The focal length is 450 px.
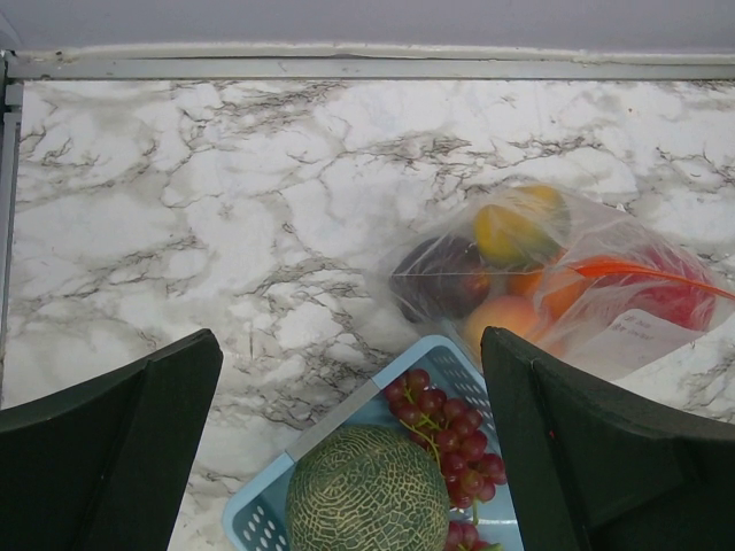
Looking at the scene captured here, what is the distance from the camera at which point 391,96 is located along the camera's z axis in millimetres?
460

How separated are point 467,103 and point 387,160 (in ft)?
0.351

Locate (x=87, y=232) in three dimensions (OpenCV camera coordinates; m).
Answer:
(-0.262, -0.045, 0.412)

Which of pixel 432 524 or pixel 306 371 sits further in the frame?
pixel 306 371

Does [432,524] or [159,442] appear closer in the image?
[159,442]

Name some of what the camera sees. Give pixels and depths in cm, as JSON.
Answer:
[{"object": "melon", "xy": [368, 493], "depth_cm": 28.7}, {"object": "red apple", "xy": [678, 299], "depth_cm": 28.2}, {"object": "grapes", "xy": [450, 435], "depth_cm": 36.6}, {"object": "dark purple fruit", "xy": [441, 276], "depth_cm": 37.1}]

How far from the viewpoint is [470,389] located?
1.193 feet

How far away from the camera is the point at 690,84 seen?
493 millimetres

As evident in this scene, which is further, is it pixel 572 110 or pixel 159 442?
pixel 572 110

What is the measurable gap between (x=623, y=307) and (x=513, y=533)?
23.7 cm

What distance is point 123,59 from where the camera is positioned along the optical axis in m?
0.447

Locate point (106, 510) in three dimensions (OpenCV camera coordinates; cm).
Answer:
(-5.0, 4.3, 8.4)

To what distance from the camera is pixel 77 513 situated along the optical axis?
7.6 centimetres

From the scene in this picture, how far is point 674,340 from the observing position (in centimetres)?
31.2

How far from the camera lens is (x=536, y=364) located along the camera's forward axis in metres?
0.107

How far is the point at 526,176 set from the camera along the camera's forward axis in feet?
1.506

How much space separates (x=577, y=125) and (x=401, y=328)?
287 millimetres

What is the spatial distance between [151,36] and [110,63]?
0.049 metres
